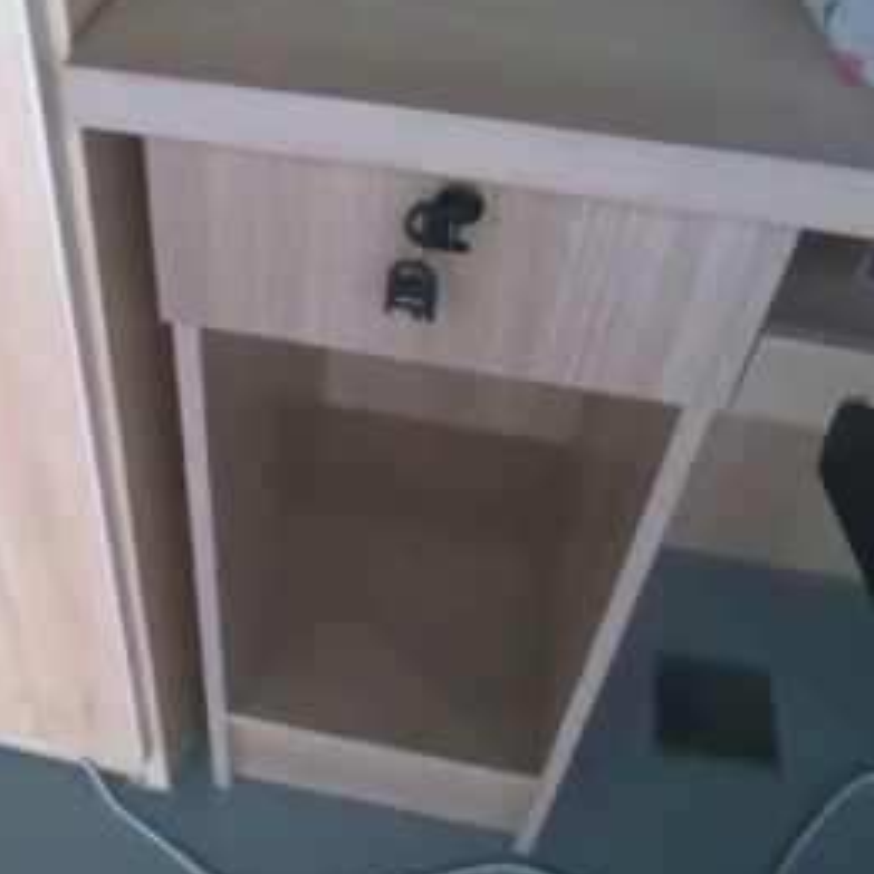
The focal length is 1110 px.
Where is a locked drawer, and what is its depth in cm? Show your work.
Pixel: (604, 296)
Endpoints: (156, 234), (760, 317)
Apparent size = √((760 − 156)² + (317 − 234)²) = 610 px
Real size ≈ 27.4 cm
Depth = focal length × real size / apparent size = 1110 × 27.4 / 610 = 49.9 cm
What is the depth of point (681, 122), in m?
0.43
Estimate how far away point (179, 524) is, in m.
0.75
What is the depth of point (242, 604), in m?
0.82
